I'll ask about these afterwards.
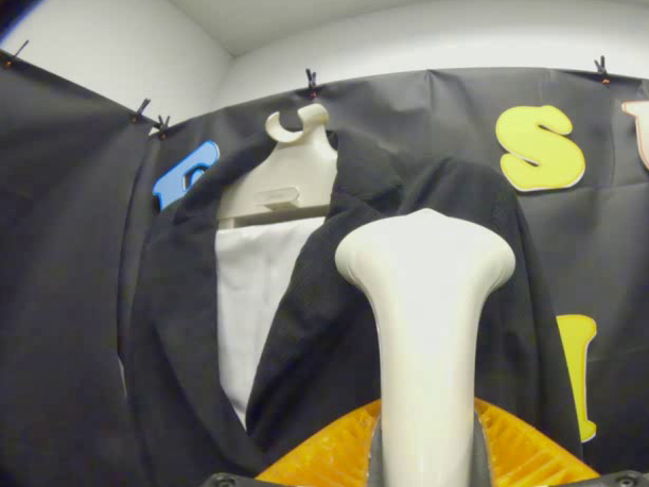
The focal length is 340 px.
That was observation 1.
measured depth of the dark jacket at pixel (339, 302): 0.21 m
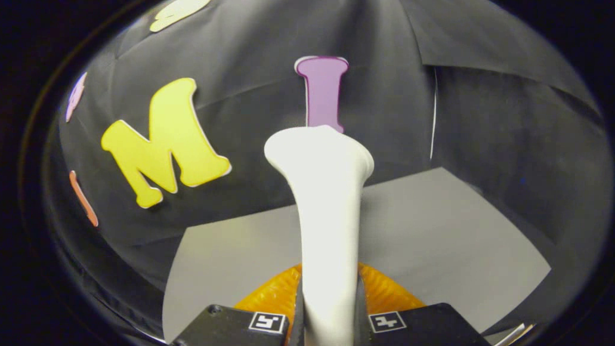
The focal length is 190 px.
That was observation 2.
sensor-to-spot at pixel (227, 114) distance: 0.42 m
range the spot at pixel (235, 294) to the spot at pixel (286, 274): 0.12 m
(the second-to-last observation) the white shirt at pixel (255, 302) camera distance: 0.26 m
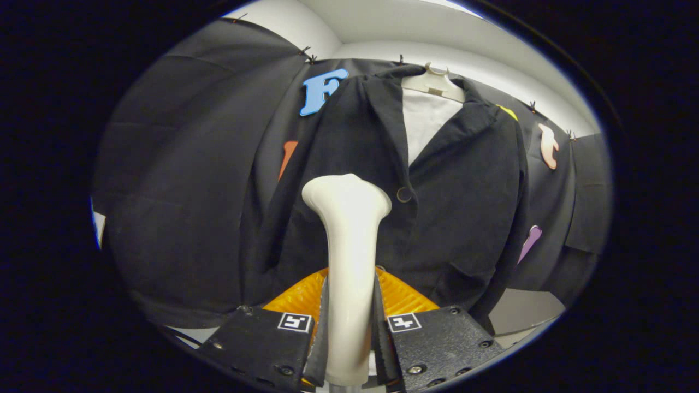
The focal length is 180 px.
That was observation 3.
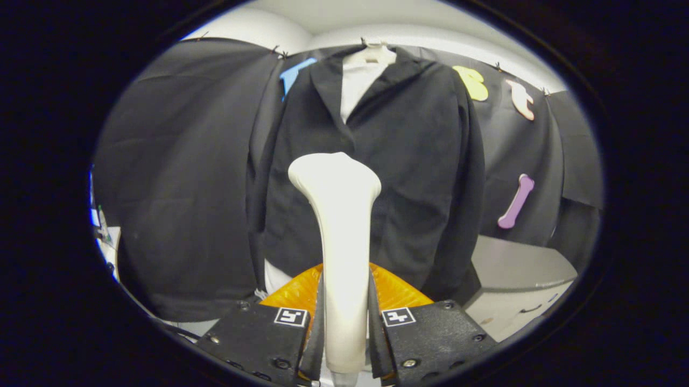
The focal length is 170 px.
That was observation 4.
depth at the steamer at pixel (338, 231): 0.13 m
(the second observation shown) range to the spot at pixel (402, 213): 0.24 m
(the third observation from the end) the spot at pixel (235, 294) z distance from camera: 0.17 m
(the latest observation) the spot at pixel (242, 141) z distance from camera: 0.78 m
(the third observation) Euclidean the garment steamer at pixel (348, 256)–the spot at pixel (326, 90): 0.94 m
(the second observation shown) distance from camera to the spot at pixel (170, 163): 0.41 m
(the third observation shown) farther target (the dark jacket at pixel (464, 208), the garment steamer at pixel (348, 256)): the dark jacket
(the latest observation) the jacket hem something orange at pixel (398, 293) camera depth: 0.09 m
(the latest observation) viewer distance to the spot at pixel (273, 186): 0.33 m
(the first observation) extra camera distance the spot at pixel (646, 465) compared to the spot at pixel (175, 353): 0.09 m
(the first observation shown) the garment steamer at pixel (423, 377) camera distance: 0.11 m
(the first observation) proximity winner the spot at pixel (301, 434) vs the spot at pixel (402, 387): the spot at pixel (402, 387)
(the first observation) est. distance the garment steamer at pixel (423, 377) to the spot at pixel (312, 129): 0.29 m
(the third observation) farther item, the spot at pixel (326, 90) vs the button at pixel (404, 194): the spot at pixel (326, 90)
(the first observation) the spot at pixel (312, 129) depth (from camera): 0.33 m
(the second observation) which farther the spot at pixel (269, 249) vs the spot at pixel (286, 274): the spot at pixel (269, 249)
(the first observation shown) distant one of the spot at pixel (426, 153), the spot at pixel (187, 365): the spot at pixel (426, 153)
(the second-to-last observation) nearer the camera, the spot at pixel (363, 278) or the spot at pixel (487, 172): the spot at pixel (363, 278)
